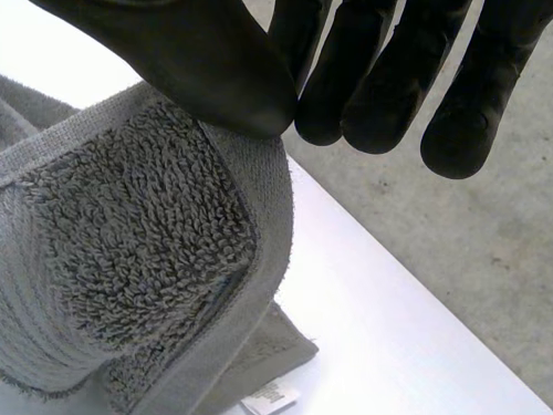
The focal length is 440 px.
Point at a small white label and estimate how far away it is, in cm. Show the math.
Position in the image: (278, 394)
Edges: (264, 386), (277, 409)
Size in pixels = √((277 - 264)² + (409 - 386)²) = 26 px
Actual size ≈ 1.8 cm
Distance = focal length · actual size / size in pixels = 440 · 1.8 / 26 = 30.5 cm
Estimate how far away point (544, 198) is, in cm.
61.9
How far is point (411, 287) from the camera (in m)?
0.655
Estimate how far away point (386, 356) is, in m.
0.454
